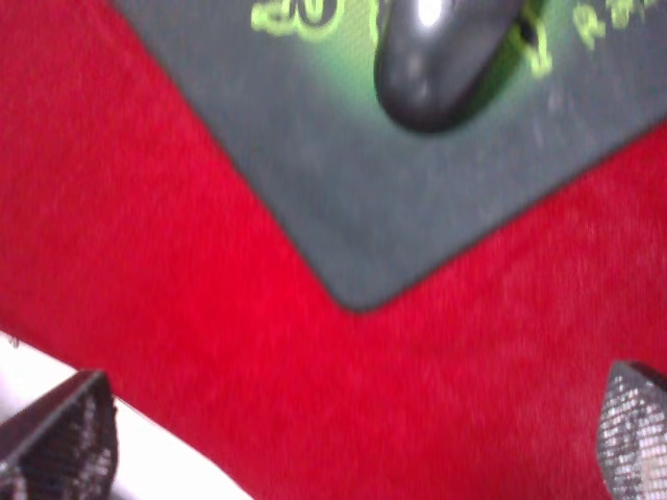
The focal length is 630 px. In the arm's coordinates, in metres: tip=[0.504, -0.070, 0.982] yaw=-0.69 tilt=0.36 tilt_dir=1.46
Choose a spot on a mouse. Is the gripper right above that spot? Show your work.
Mouse: pixel (439, 46)
Spot straight below the gripper: (411, 267)
Offset right in the image ≈ 0.012 m
Offset up in the image ≈ 0.107 m
Image right, in the arm's axes = (cos(yaw), sin(yaw)) = (cos(-0.69), sin(-0.69)) = (0.771, -0.637)
Image up, in the arm's axes = (-sin(yaw), cos(yaw)) = (0.637, 0.771)
Move = offset right × image right + offset up × image up = 0.012 × (0.771, -0.637) + 0.107 × (0.637, 0.771) = (0.077, 0.075) m
New position = tip + move = (0.504, -0.070) + (0.077, 0.075) = (0.581, 0.005) m
Length of the move = √(0.077² + 0.075²) = 0.107 m
Lined up (within 0.02 m)? 0.107 ≥ 0.02, so no
